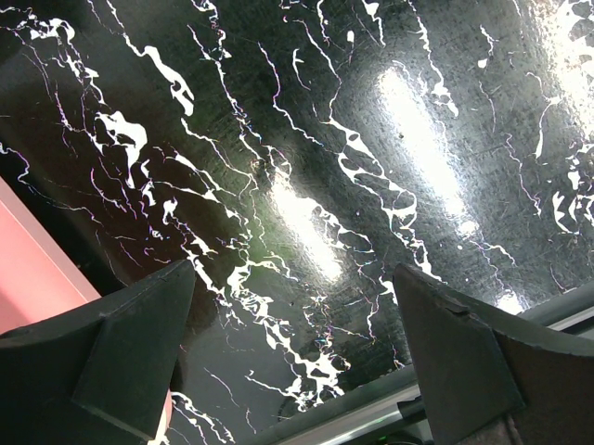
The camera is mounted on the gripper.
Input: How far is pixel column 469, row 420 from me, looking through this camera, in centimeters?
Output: Close to 8.6 centimeters.
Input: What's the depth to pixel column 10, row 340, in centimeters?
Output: About 6.7 centimeters.
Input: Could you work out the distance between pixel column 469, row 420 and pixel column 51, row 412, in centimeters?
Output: Straight line: 8.9 centimeters.
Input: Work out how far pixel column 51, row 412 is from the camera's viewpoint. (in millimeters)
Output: The depth is 66 millimeters.
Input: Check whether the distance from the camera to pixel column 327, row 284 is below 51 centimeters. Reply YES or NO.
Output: YES
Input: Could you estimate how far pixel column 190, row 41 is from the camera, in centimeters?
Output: Somewhere near 24.4 centimeters.
